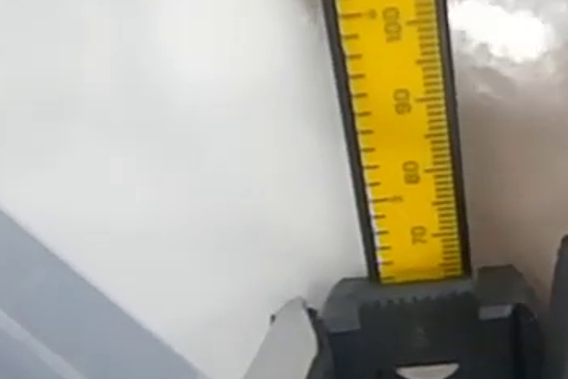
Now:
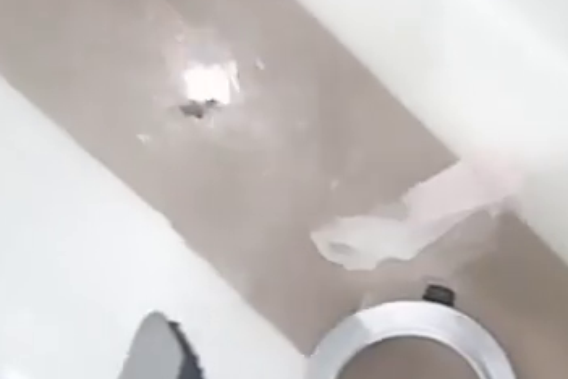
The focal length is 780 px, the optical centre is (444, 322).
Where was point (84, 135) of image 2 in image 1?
out of view
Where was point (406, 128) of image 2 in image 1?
out of view
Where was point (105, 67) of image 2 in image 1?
out of view
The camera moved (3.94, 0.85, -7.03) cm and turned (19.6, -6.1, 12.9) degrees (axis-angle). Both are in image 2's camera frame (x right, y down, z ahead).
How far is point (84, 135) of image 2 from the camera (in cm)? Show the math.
Match in image 1: out of view, so can't triangulate
Depth by eye ≈ 17.7 cm
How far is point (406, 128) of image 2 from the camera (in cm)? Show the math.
Match in image 1: out of view, so can't triangulate
Depth by eye ≈ 17.7 cm
